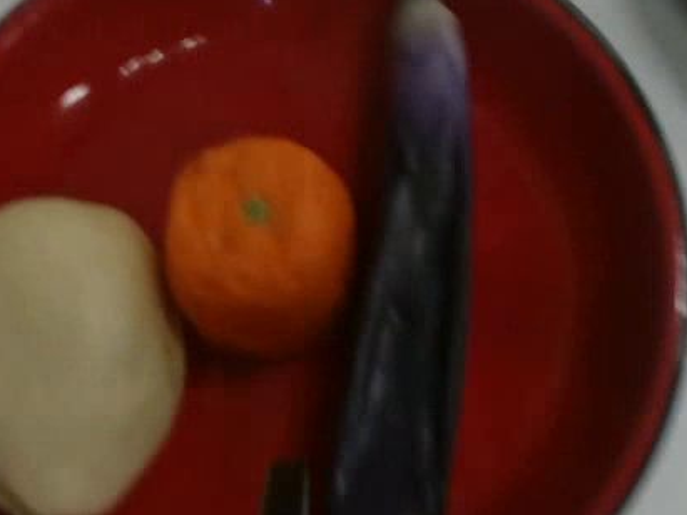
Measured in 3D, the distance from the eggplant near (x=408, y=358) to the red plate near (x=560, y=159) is 90 millimetres.
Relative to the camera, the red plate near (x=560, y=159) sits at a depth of 335 millimetres.
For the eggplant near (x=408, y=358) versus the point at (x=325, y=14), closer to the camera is the eggplant near (x=408, y=358).
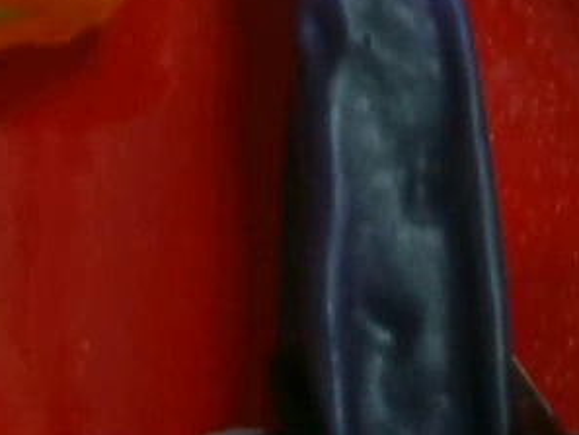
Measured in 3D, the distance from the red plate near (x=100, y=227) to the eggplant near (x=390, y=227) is 83 millimetres.
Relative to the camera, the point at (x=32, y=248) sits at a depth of 222 millimetres.
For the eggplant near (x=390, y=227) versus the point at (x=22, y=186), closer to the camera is the eggplant near (x=390, y=227).
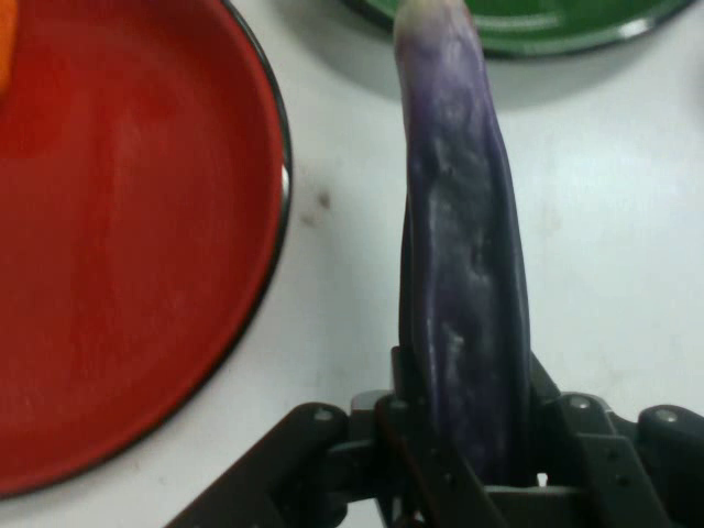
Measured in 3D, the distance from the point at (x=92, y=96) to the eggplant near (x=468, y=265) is 213 millimetres.
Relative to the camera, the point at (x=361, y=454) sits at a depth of 129 millimetres.
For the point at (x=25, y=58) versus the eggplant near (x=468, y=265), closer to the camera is the eggplant near (x=468, y=265).
